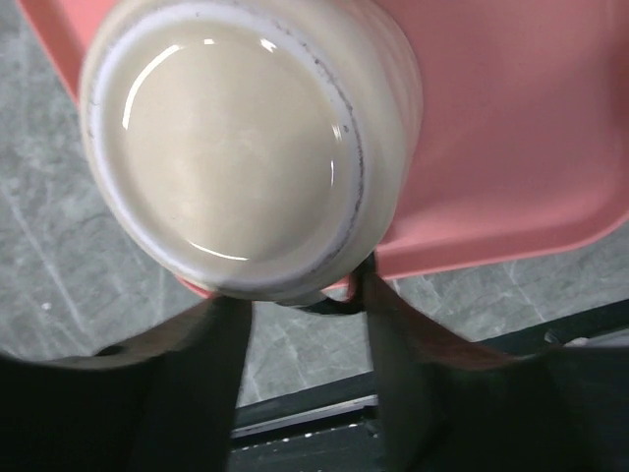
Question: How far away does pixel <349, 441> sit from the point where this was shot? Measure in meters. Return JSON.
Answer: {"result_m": 0.260}

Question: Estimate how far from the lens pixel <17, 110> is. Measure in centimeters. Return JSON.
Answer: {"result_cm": 20.6}

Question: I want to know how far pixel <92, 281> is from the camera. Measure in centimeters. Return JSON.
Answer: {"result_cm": 25.4}

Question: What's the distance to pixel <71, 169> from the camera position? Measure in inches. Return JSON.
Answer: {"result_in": 8.5}

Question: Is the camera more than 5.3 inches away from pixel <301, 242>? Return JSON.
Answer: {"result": false}

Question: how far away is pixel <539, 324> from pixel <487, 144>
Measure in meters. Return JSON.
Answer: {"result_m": 0.097}

